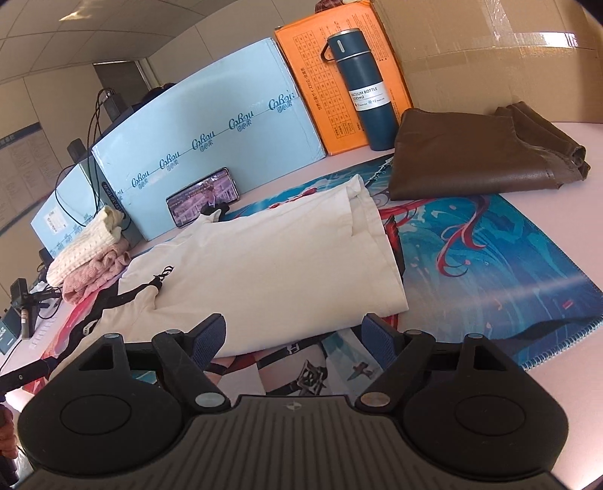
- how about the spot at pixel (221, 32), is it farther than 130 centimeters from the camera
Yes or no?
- yes
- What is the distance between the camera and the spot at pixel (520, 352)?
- 10.4 centimeters
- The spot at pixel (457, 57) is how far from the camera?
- 32.3 centimeters
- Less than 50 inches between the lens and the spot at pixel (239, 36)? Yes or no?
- no
